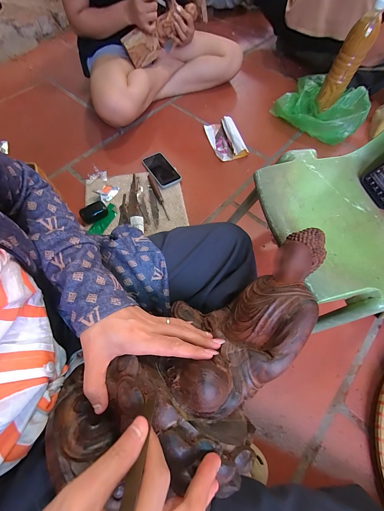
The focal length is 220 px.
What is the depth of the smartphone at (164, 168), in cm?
75.2
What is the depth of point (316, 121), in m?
0.777
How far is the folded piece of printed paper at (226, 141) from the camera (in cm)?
81.0
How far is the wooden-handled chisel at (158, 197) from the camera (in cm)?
70.5
